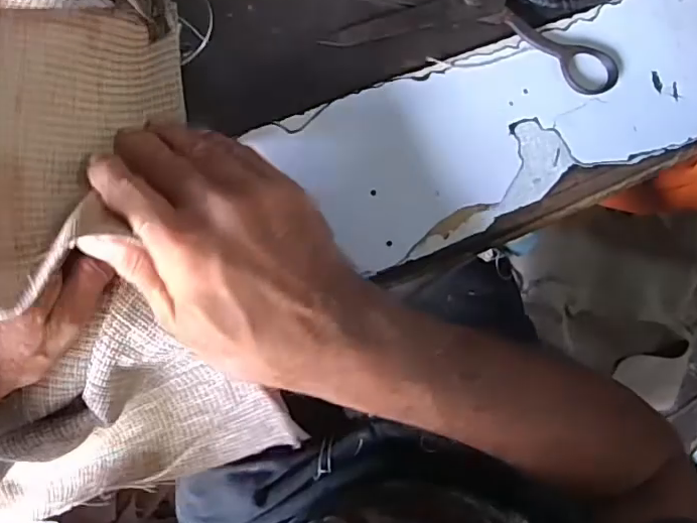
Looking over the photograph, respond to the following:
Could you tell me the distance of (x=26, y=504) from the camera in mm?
418

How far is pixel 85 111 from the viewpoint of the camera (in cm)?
30.8

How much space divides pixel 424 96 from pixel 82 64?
0.191 meters

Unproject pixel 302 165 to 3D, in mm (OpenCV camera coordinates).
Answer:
(-25, -52, 336)

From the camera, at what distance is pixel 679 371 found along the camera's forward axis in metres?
1.046

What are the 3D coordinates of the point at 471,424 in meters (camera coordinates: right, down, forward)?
(0.063, 0.080, 0.297)

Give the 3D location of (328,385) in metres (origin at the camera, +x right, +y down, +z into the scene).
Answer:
(-0.008, 0.056, 0.279)

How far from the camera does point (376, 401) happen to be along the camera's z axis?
284mm

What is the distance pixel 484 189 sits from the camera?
334 millimetres

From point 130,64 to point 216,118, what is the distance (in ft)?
0.203

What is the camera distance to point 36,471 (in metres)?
0.420

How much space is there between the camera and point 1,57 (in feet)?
0.844

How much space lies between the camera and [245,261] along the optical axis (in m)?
0.260

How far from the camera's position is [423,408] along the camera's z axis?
288 millimetres
